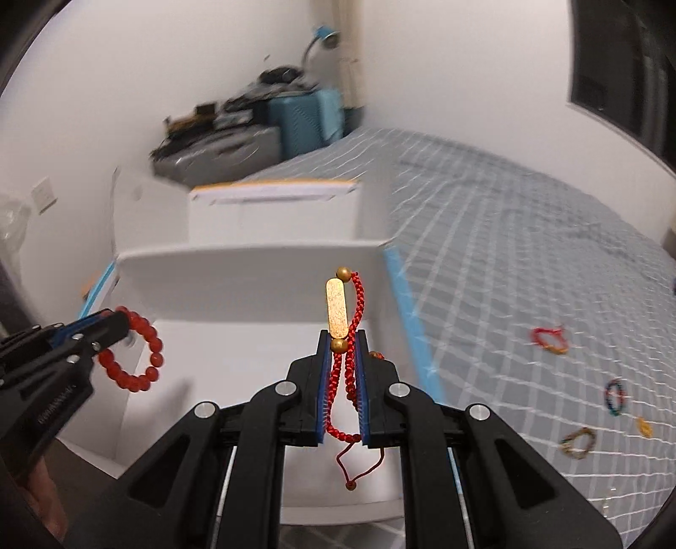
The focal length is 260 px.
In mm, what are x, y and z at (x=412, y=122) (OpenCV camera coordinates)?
(317, -720, 1047)

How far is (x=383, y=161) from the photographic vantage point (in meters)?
0.886

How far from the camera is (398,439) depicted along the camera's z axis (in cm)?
6.1

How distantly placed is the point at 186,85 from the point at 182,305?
0.904 meters

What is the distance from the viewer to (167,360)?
0.885ft

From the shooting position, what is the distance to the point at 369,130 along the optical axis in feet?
3.596

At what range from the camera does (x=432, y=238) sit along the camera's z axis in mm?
514

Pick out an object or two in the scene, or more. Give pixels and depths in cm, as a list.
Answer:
- flat gold bar (336, 308): 11.9 cm
- grey checked bed cover (528, 237): 56.8 cm

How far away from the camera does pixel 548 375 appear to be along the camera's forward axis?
25.9 centimetres

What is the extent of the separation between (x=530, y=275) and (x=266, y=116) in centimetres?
102.9

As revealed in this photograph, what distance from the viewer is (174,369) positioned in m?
0.262

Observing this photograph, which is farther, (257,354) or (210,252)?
(257,354)

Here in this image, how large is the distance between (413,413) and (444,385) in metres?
0.240

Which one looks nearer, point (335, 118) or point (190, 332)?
point (190, 332)

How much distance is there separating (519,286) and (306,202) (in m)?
0.433

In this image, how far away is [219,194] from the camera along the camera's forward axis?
0.448 m

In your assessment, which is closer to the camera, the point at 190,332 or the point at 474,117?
the point at 190,332

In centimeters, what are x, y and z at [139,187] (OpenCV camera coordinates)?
(-30.3, -12.9, 27.7)
